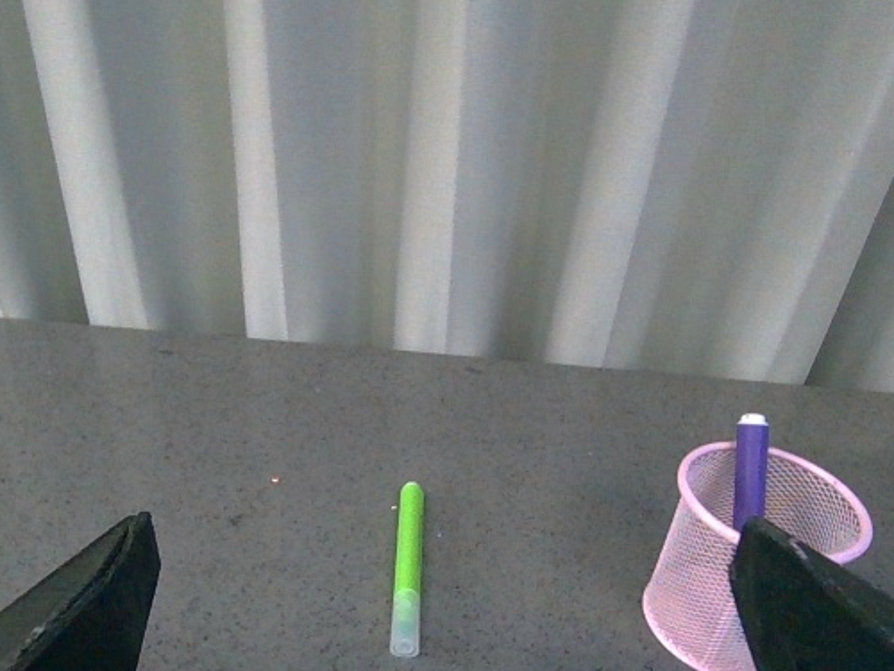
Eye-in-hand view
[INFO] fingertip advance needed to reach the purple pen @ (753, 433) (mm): 240
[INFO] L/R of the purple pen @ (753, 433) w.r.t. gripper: right
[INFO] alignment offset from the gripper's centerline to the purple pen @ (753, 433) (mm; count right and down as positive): 194, 138
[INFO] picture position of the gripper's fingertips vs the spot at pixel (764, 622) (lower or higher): higher
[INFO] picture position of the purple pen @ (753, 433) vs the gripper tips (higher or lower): higher
